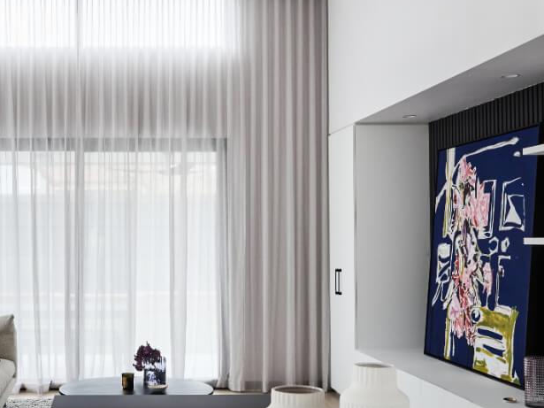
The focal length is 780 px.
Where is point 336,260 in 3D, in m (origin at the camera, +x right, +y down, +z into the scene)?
(0.50, 0.46, 6.54)

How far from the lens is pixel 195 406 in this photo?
4.25m

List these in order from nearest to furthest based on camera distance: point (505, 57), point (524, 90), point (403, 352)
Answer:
point (505, 57) → point (524, 90) → point (403, 352)

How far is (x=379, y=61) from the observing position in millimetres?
5560

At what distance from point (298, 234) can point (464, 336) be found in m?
1.94

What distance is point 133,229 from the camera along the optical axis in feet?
21.4

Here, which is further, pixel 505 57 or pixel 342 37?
pixel 342 37

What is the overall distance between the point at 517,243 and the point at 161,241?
9.84ft

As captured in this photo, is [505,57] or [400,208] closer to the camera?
[505,57]

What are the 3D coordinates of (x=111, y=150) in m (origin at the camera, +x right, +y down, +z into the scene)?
(-1.36, -0.45, 6.54)

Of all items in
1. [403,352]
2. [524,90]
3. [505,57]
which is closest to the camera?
[505,57]

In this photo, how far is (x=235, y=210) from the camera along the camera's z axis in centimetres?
671

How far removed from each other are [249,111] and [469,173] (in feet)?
7.10

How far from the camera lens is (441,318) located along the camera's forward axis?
5.58 meters

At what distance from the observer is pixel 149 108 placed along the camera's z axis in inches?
260

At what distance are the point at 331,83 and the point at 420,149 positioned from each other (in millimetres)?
1124

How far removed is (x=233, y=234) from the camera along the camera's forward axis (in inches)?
264

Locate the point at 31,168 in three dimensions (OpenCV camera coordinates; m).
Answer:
(-2.02, -0.30, 6.38)

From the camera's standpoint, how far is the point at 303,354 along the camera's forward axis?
22.3 feet

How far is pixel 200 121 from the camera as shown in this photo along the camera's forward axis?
669 cm

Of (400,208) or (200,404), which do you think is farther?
(400,208)

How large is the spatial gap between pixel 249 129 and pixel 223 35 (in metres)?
0.84

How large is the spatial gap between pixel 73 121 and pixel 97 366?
6.86ft
